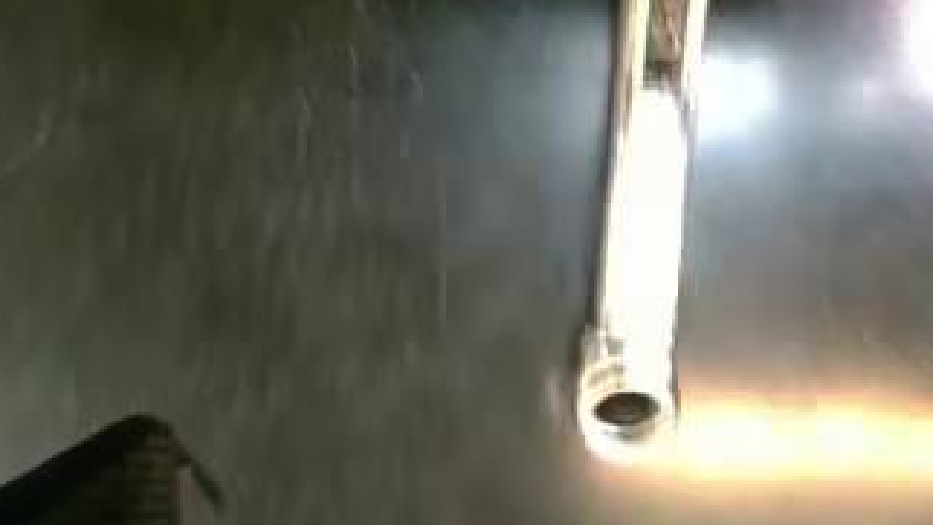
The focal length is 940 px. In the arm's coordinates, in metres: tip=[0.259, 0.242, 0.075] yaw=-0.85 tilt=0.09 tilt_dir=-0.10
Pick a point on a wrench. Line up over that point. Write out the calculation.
Wrench: pixel (662, 36)
Going straight down, the gripper lands at: (613, 172)
Offset right in the image: about 0.008 m
Offset up in the image: about 0.024 m
Image right, in the arm's axes = (cos(yaw), sin(yaw)) = (cos(-0.85), sin(-0.85)) = (0.660, -0.751)
Image up, in the arm's axes = (-sin(yaw), cos(yaw)) = (0.751, 0.660)
Move = offset right * image right + offset up * image up = 0.008 * (0.660, -0.751) + 0.024 * (0.751, 0.660) = (0.023, 0.010) m
New position = tip + move = (0.259, 0.242) + (0.023, 0.010) = (0.282, 0.252) m
Length of the move = sqrt(0.023^2 + 0.010^2) = 0.025 m
Lined up before moving (within 0.02 m)? 0.025 >= 0.02, so no
